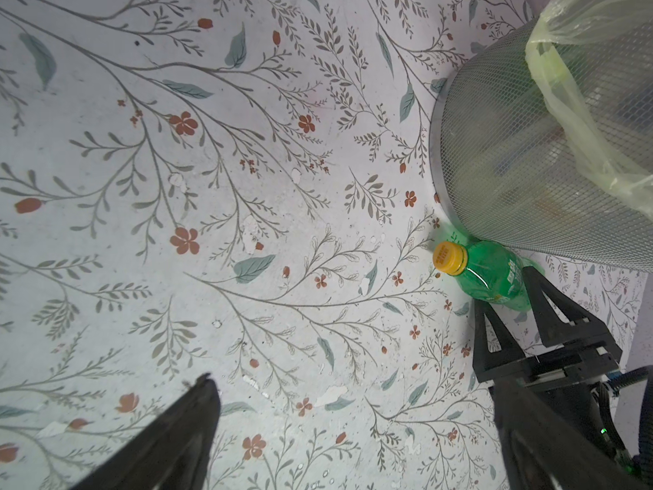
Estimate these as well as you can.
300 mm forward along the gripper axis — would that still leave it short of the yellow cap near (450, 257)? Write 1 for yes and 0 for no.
0

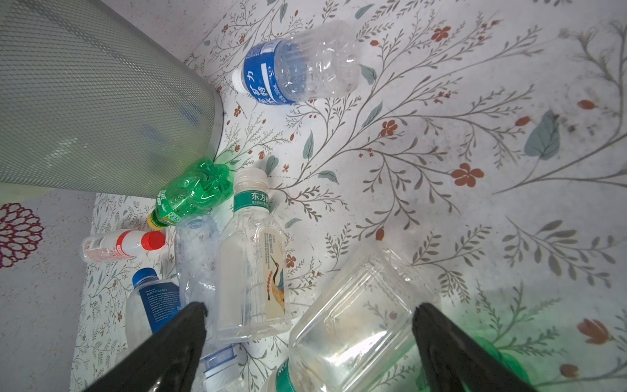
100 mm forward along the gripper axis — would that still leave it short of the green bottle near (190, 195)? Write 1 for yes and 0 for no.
1

